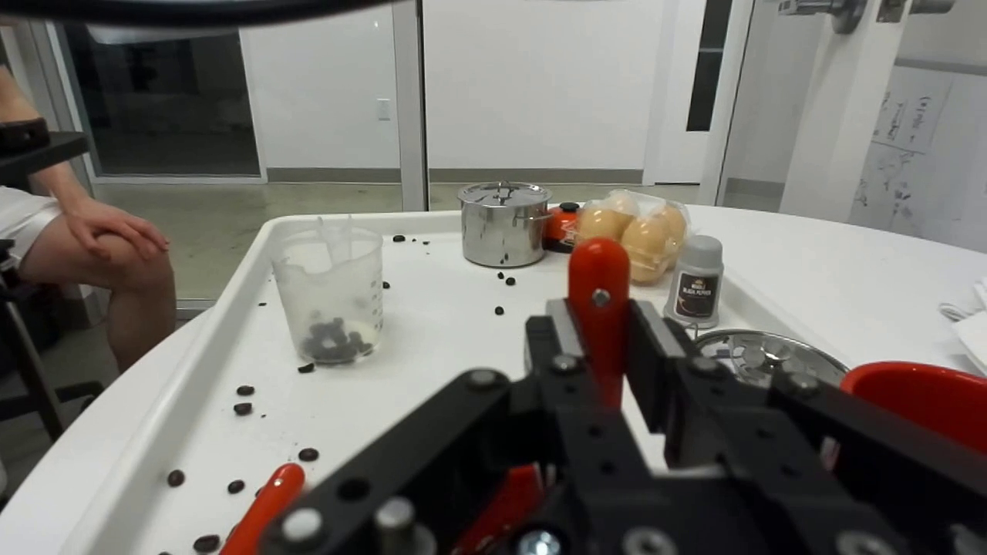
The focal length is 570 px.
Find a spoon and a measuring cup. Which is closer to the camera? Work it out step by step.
Spoon: at (598, 270), depth ≈ 16.3 cm
Measuring cup: at (324, 293), depth ≈ 38.2 cm
Comparison: 16.3 < 38.2
Answer: spoon
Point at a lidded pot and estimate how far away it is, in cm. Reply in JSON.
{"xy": [503, 232], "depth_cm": 55.1}
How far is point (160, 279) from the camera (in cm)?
107.5
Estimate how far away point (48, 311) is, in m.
1.560
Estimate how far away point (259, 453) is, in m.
0.331
